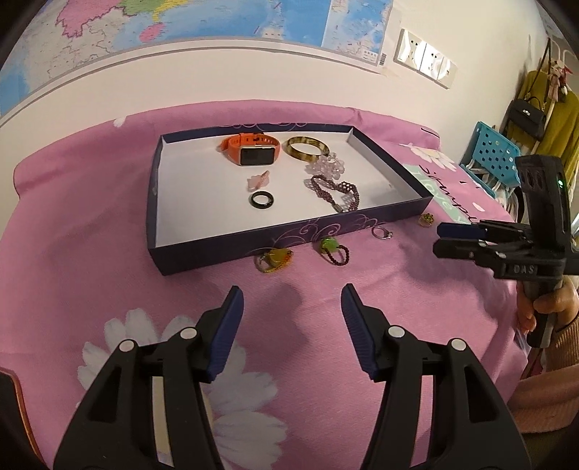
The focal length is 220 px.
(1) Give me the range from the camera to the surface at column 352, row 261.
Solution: The surface at column 352, row 261 appears at a camera distance of 18.5 centimetres.
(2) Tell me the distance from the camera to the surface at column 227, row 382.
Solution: The camera sees the surface at column 227, row 382 at a depth of 10.6 centimetres.
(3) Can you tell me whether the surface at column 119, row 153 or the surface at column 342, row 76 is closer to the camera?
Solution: Of the surface at column 119, row 153 and the surface at column 342, row 76, the camera is closer to the surface at column 119, row 153.
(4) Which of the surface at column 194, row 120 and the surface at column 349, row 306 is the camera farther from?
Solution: As for the surface at column 194, row 120 and the surface at column 349, row 306, the farther away is the surface at column 194, row 120.
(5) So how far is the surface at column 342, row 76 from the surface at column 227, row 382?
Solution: A string stretched from the surface at column 342, row 76 to the surface at column 227, row 382 would measure 47.2 centimetres.
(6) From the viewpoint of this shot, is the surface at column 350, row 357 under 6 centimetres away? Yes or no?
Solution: no
